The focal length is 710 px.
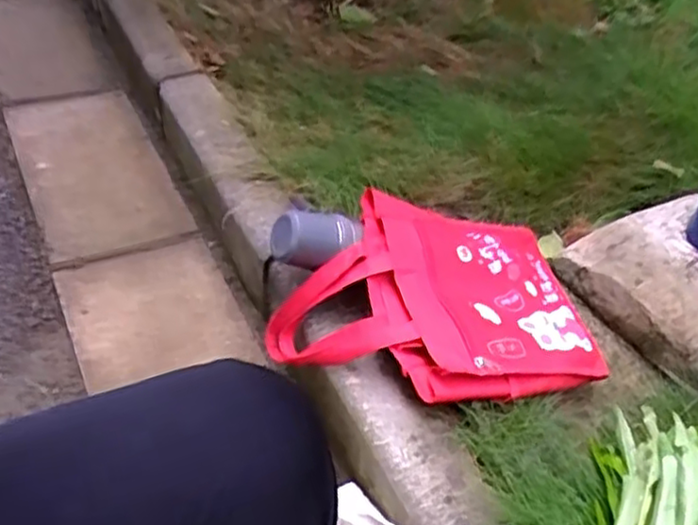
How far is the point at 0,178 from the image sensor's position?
1.240 metres

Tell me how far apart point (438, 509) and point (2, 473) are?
45.2 centimetres

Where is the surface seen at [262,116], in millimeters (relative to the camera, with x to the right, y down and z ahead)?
(-144, -244, 1188)

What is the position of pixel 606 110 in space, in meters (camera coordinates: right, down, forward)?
(0.461, -0.270, 1.267)

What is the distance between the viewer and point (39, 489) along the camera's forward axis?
361 millimetres

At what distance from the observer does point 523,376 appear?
0.787 meters

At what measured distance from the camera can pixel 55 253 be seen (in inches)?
42.97

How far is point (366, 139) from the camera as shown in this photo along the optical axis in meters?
1.195

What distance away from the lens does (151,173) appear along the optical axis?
126.7cm

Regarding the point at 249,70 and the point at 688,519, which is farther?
the point at 249,70

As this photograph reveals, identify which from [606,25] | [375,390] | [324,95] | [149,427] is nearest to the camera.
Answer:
[149,427]

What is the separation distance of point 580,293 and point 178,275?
1.962ft

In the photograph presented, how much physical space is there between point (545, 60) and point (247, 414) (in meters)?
1.177

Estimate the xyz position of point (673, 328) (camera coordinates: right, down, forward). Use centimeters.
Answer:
(41.9, 8.4, 91.4)

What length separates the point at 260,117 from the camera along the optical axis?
118.2 centimetres

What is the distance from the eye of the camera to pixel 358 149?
3.839ft

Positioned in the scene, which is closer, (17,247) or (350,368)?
(350,368)

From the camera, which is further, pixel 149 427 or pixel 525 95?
pixel 525 95

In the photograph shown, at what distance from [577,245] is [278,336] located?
0.471m

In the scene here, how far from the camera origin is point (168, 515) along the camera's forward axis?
0.361m

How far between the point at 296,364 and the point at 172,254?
375mm

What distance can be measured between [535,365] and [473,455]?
132 millimetres

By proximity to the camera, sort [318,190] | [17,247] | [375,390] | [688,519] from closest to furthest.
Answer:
1. [688,519]
2. [375,390]
3. [318,190]
4. [17,247]
